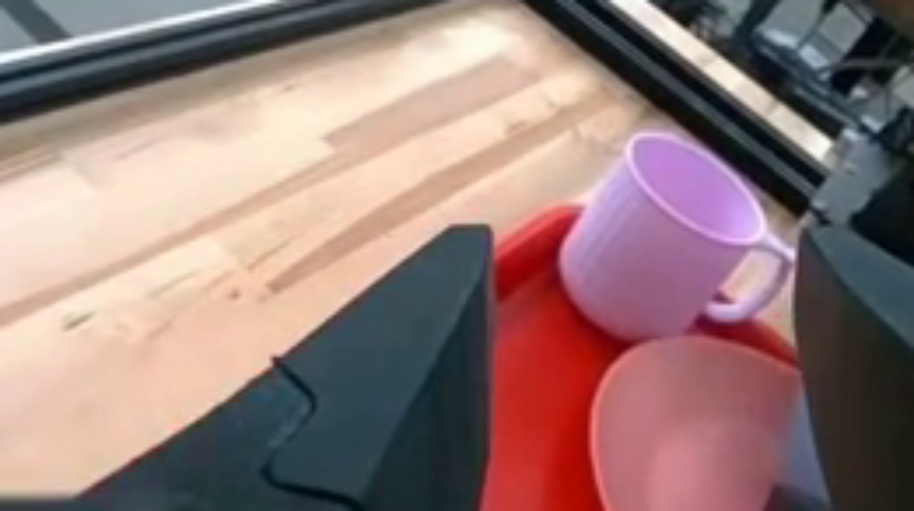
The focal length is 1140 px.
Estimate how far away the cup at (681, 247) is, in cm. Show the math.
Physical span ≈ 10.9 cm
Edges: (618, 337), (733, 174)
Span in the image = √((733 - 618)² + (337 - 174)²) = 199 px
Depth = focal length × physical span / span in the image = 1140 × 10.9 / 199 = 62.4 cm
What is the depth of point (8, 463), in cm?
39.1
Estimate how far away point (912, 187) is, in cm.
84.0
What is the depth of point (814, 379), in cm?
9.9
